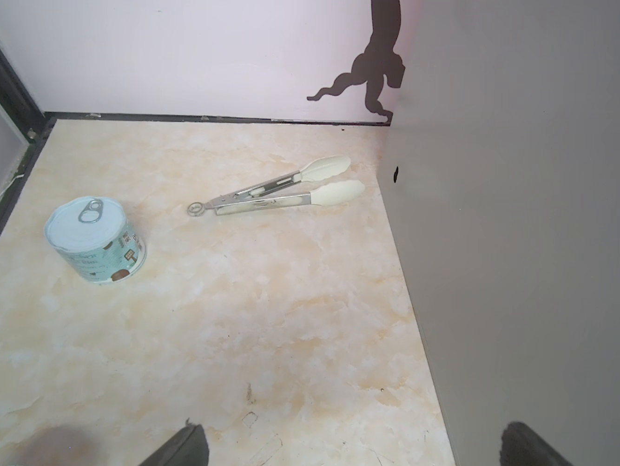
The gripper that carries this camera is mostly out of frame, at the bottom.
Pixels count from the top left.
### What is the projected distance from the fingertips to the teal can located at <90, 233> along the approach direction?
Approx. 25.3 centimetres

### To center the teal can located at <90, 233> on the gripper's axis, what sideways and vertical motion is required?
27.4 centimetres left, 3.3 centimetres down

